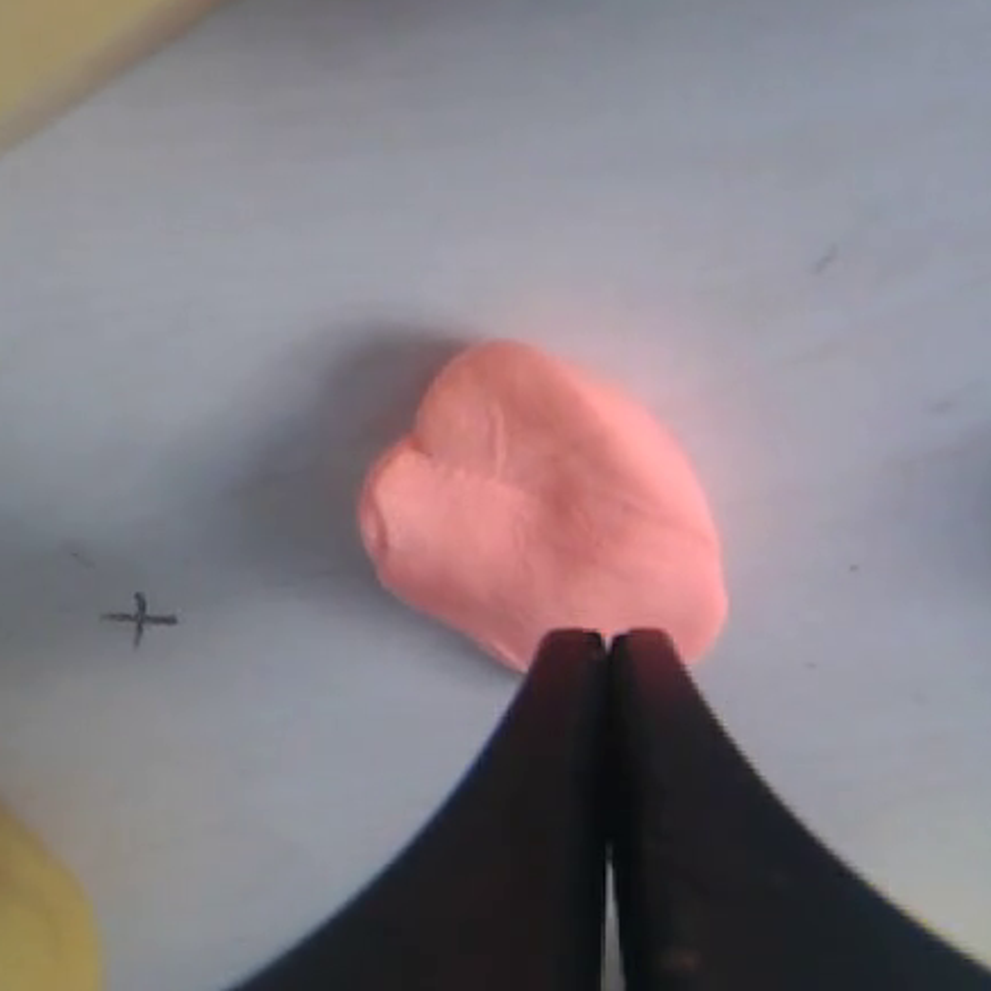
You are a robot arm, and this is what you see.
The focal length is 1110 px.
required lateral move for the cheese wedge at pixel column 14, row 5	left
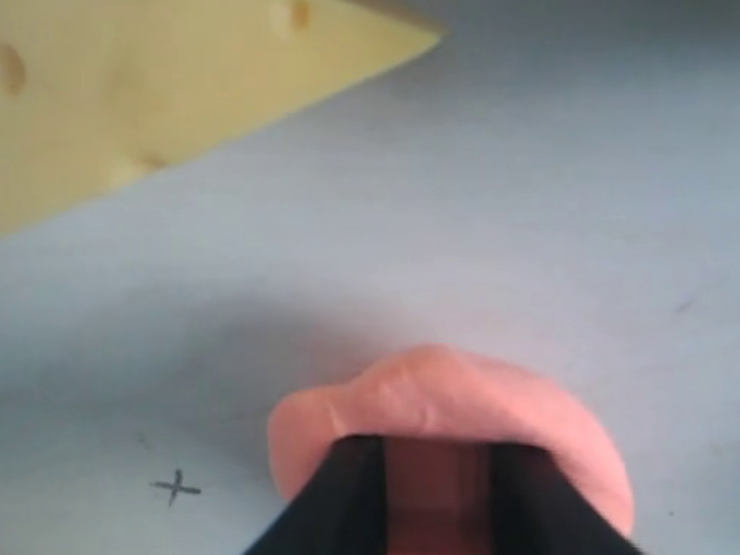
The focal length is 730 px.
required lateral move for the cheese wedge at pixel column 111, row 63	left
